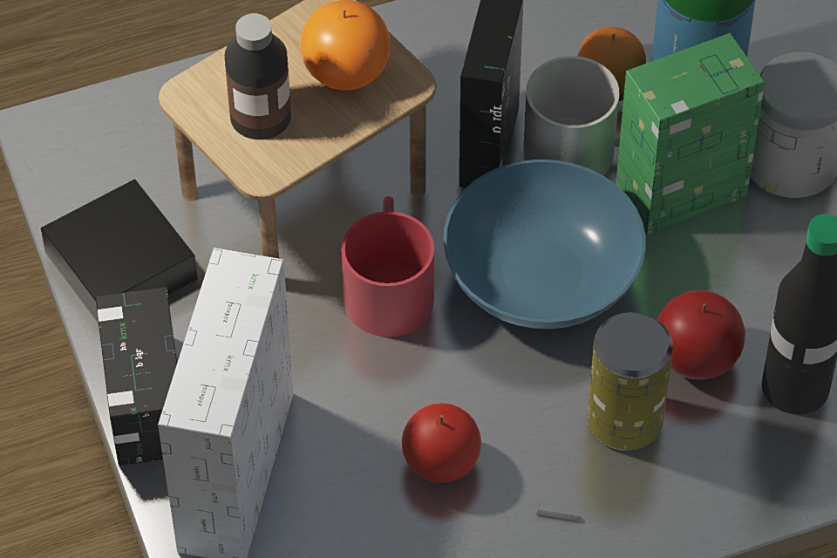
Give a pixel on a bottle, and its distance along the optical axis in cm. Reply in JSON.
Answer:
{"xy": [257, 79], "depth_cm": 229.2}

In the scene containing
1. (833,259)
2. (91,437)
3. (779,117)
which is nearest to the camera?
(833,259)

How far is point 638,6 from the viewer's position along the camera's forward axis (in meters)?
2.644

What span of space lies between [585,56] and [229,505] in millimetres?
605

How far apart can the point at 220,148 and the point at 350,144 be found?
0.370ft

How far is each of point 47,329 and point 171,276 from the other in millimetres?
926

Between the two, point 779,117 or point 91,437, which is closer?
point 779,117

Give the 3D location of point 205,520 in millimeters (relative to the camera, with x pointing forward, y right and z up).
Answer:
(2234, -175, -198)

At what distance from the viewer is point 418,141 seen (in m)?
2.443

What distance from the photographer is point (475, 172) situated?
2.492 metres

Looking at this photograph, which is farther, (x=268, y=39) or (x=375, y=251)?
(x=375, y=251)

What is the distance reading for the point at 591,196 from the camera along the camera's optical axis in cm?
246.9

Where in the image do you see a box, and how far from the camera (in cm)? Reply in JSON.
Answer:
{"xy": [490, 88], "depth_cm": 239.1}

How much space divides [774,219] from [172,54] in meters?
1.288

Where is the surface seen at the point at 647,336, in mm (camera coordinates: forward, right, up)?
(2269, 191, -48)

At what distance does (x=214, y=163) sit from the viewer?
7.696 feet

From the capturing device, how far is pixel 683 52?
239.3 cm

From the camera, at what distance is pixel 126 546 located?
3.142 m

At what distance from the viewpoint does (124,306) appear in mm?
2342
